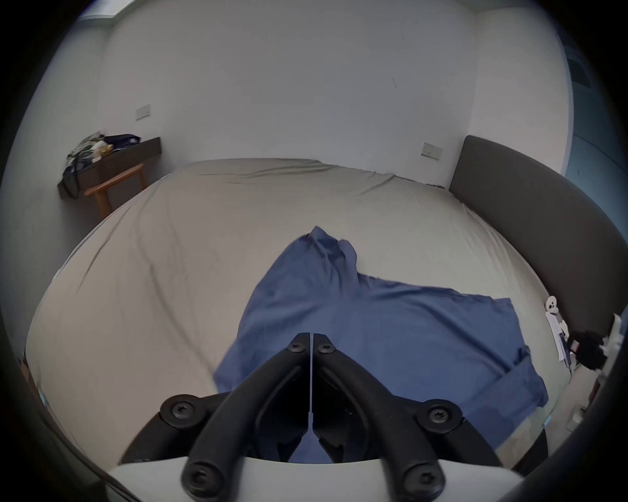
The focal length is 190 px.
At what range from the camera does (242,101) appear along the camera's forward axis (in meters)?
0.827

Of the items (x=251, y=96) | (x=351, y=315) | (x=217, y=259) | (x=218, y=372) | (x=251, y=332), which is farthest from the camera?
(x=251, y=96)

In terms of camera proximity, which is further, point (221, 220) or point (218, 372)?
point (221, 220)

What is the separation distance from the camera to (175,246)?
390 millimetres

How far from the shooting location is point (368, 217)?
561 mm

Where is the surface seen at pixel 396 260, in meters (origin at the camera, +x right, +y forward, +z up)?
(0.196, 0.417, -0.019)

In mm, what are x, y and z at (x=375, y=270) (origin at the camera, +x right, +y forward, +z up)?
(131, 386, -39)

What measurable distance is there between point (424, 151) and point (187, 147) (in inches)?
65.12

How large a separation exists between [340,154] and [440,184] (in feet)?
2.740

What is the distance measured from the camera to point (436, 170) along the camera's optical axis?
3.676ft

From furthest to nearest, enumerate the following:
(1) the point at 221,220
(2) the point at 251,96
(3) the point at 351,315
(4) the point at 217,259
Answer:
(2) the point at 251,96, (1) the point at 221,220, (4) the point at 217,259, (3) the point at 351,315

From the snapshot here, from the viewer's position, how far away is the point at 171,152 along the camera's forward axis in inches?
37.91

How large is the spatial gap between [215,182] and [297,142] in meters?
0.588

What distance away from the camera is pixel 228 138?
972mm

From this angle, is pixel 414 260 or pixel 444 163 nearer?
pixel 414 260

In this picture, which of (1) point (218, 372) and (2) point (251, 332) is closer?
(1) point (218, 372)

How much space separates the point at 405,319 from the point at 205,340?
337mm

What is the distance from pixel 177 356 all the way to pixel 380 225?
57.5cm

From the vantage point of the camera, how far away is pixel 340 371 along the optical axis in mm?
68

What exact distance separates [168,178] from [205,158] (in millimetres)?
334

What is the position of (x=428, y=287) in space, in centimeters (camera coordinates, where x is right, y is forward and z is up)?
(24.9, 35.4, -7.6)

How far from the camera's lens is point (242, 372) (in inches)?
8.19

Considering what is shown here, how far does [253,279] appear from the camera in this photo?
340 mm
